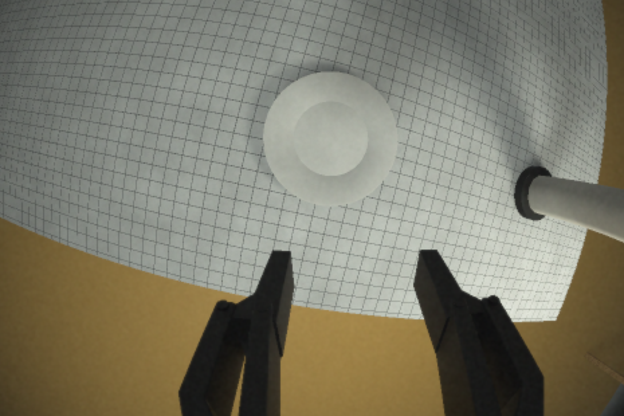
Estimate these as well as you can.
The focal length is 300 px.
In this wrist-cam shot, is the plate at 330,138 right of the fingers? no
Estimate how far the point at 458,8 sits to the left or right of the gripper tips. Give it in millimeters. 177 millimeters to the right
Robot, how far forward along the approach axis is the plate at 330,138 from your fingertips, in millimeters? 239 millimeters
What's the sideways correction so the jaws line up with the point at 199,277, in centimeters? 18.8 centimeters to the left
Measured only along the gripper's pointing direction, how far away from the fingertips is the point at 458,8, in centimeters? 33.4 centimeters
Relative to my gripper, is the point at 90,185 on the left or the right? left
